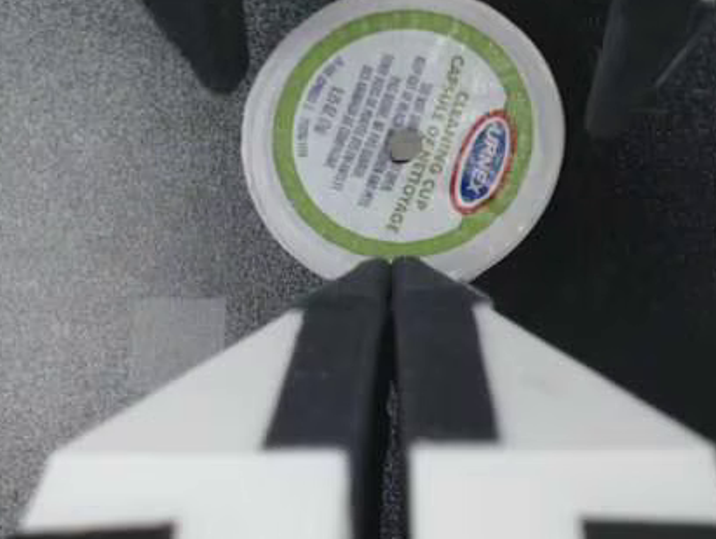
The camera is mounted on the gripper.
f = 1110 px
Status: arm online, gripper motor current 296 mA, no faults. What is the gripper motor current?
The gripper motor current is 296 mA.
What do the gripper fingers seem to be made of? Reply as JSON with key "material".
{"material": "plastic"}
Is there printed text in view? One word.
Yes
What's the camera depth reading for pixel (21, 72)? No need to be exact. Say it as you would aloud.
Twenty-two centimetres.
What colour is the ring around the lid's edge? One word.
Green
